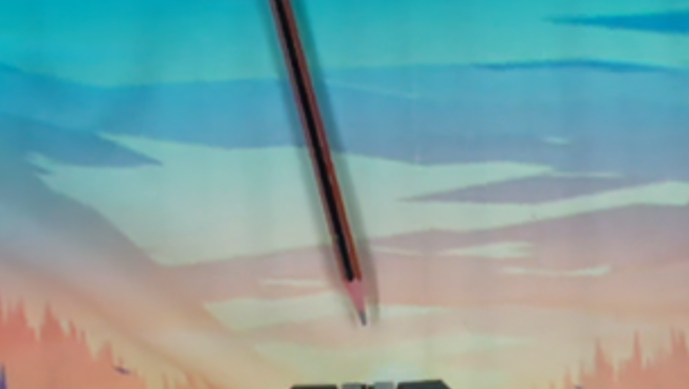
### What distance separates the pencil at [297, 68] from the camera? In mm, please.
About 379mm from the camera.

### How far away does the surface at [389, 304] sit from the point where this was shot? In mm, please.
It's 383mm away.

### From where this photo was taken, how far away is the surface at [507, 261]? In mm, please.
The camera is 379mm from the surface at [507, 261].

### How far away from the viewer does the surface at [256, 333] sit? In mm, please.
It's roughly 388mm from the lens.

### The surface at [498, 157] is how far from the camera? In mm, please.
Close to 376mm.

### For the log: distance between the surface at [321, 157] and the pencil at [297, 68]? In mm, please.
About 34mm, straight-line.

